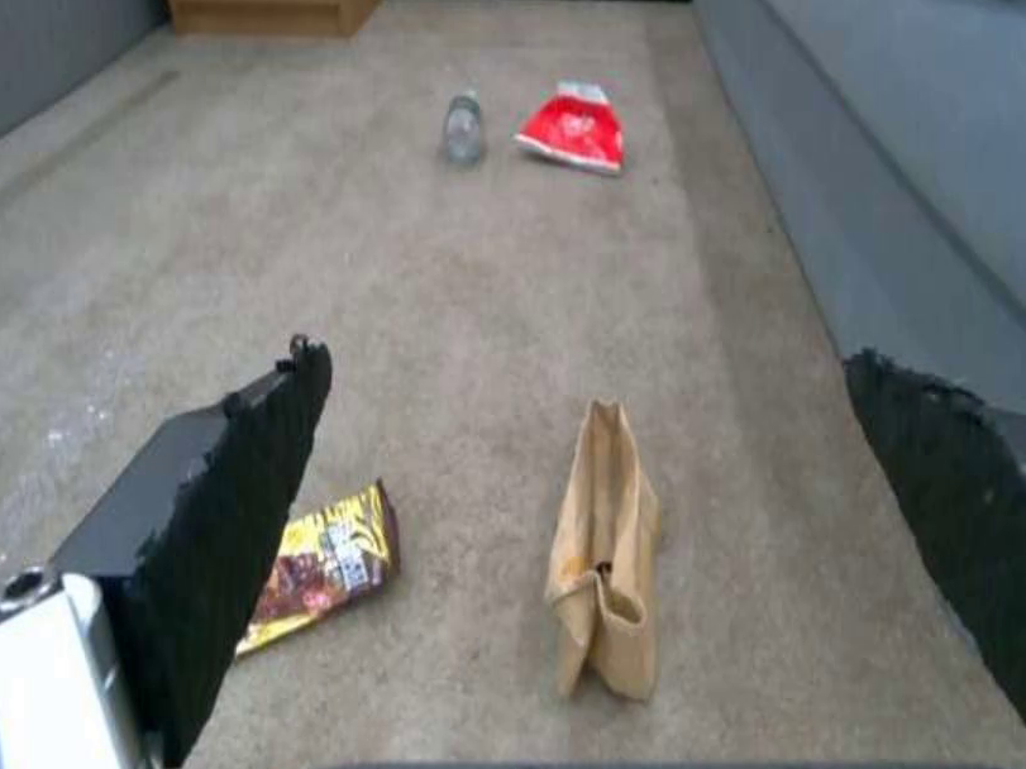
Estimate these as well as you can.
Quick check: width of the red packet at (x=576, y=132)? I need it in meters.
0.138 meters

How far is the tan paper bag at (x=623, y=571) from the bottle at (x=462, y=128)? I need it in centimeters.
65.2 centimeters

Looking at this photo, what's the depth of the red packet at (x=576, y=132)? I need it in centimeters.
94.5 centimeters

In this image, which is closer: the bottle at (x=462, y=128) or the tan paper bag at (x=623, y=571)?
the tan paper bag

